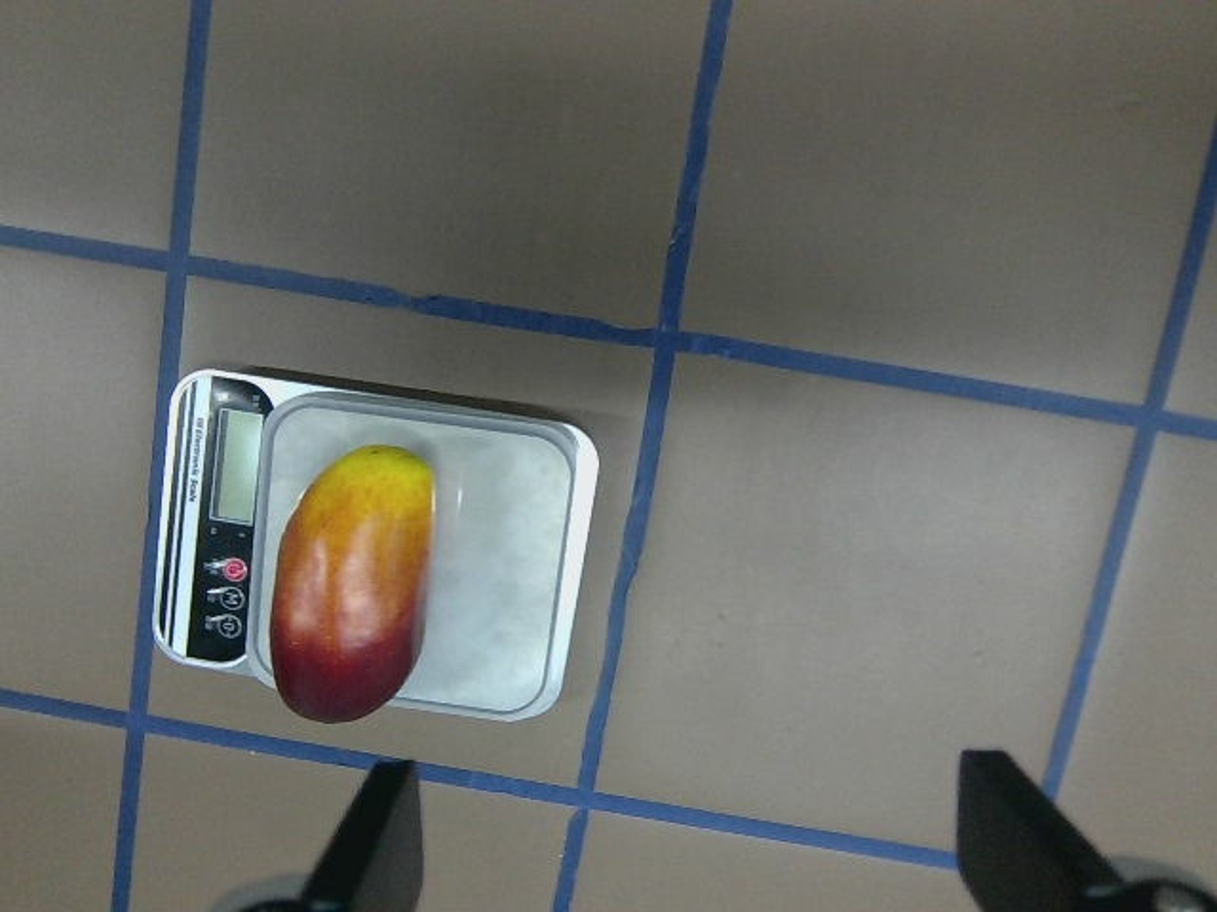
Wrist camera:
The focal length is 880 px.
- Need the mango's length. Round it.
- 5 inches.
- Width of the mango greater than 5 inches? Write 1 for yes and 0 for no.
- 0
